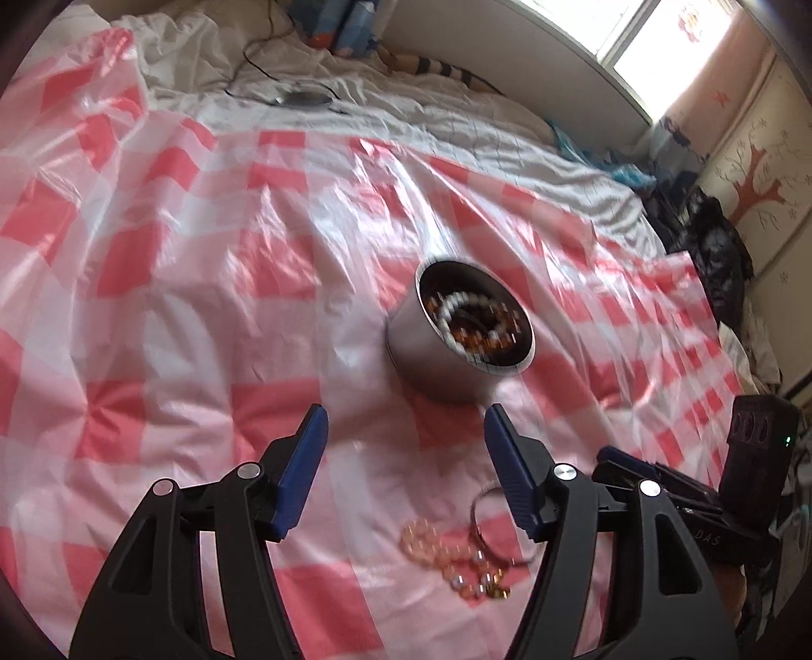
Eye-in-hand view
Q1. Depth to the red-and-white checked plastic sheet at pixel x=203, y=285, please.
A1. The red-and-white checked plastic sheet is at a depth of 16.2 cm.

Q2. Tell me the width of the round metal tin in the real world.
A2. The real-world width of the round metal tin is close to 8.8 cm.

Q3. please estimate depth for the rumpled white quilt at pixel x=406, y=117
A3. The distance between the lens and the rumpled white quilt is 53.1 cm.

